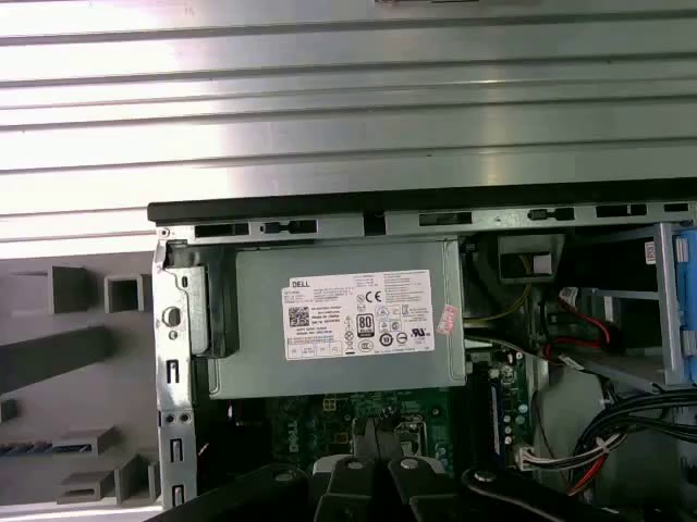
Is the spot at pixel <501, 45> nearer to the point the photo was taken from than the spot at pixel <411, 261>?
No
Estimate the camera's range to the spot at pixel <255, 283>.
224 mm
Find the distance between the spot at pixel <259, 258> and the spot at pixel <255, 283>.
13 mm
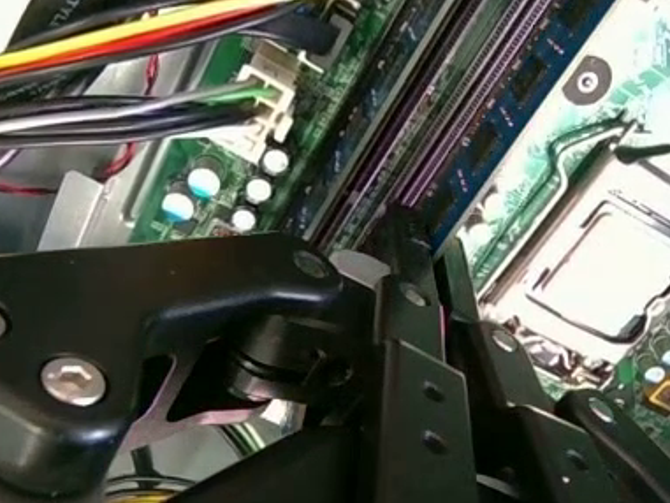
Is the spot at pixel <558, 299> nearer to the point the photo was taken from than the spot at pixel <51, 78>?
No
Estimate the camera's range to the spot at pixel <180, 415>.
110 mm
Find the distance between the spot at pixel <180, 415> and the spot at pixel <62, 445>.
41 mm
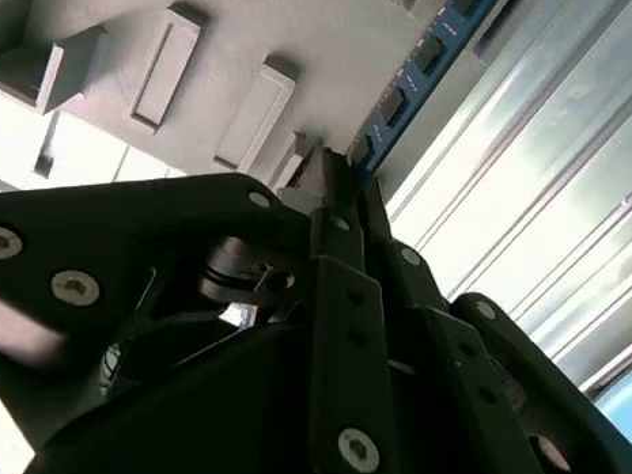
Is the spot at pixel <504, 7> nearer to the point the photo was taken from than the spot at pixel <386, 326>?
No
Estimate the camera's range to the spot at pixel <69, 351>.
69 mm
Find the distance between the spot at pixel <504, 7> and the spot at pixel <209, 217>.
170 mm
